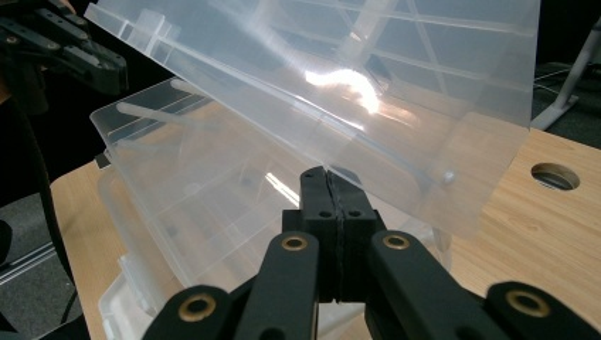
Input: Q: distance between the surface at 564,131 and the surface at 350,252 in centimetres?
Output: The distance from the surface at 564,131 to the surface at 350,252 is 176.3 cm.
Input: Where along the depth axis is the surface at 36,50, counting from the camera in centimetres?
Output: The surface at 36,50 has a depth from the camera of 22.2 cm.
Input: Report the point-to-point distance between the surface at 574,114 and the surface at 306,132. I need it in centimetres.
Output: The straight-line distance between the surface at 574,114 and the surface at 306,132 is 188.1 cm.
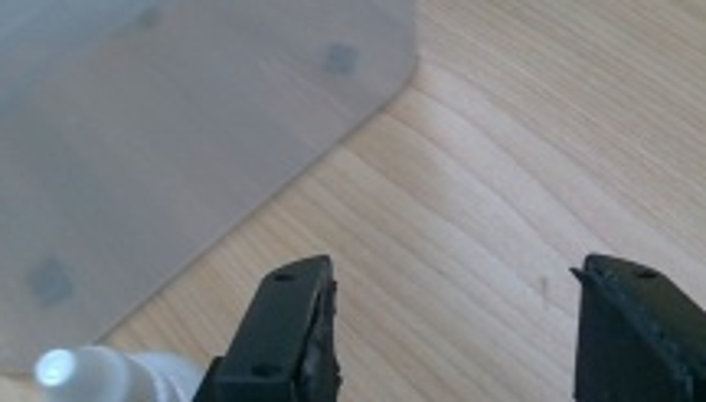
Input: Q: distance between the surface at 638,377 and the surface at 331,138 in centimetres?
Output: The distance from the surface at 638,377 to the surface at 331,138 is 15.9 cm.
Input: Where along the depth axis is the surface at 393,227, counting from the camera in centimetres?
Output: The surface at 393,227 has a depth from the camera of 21.5 cm.
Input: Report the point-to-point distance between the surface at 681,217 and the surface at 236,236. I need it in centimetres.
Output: The straight-line distance between the surface at 681,217 and the surface at 236,236 is 13.4 cm.
